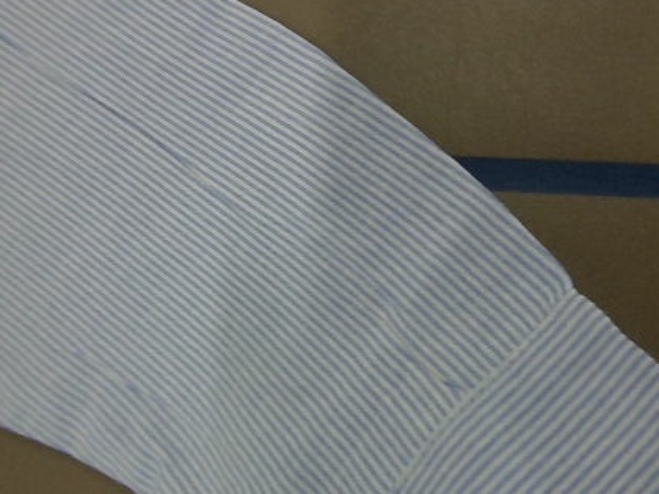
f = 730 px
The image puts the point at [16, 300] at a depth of 9.1 in.
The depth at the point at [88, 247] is 9.0 in.
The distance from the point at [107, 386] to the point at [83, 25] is 4.5 in.
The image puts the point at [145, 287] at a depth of 8.8 in.
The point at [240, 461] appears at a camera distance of 7.8 in.
